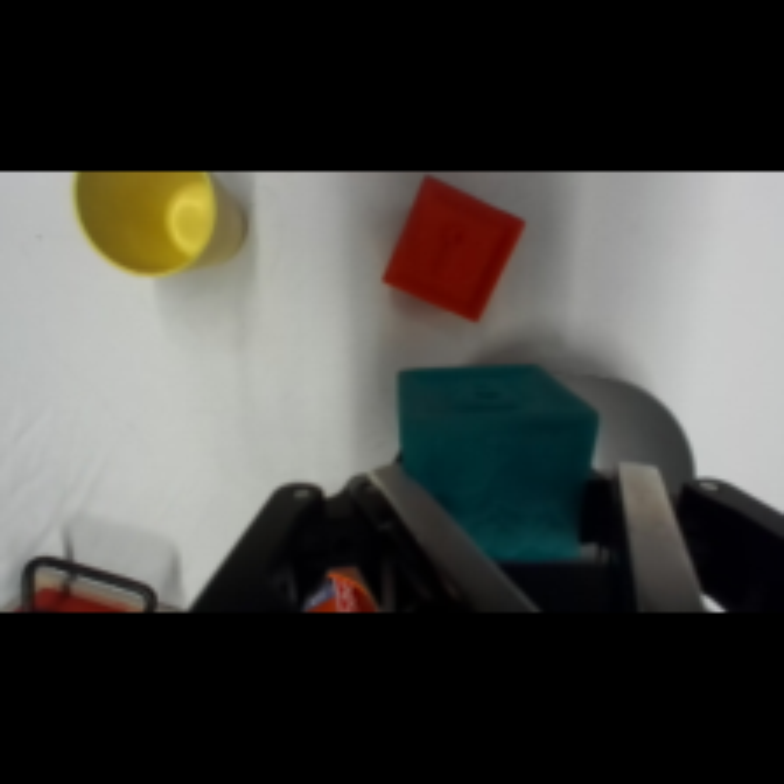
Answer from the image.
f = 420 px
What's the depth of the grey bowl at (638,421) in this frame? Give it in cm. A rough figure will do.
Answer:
Approximately 30cm
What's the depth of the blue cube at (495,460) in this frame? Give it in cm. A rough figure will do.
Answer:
Approximately 11cm
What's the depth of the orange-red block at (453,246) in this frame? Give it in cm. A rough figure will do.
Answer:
Approximately 21cm
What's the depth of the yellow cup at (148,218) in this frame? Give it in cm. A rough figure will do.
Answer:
Approximately 29cm
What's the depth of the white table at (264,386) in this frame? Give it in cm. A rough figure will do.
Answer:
Approximately 33cm
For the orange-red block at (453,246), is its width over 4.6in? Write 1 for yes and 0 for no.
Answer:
0
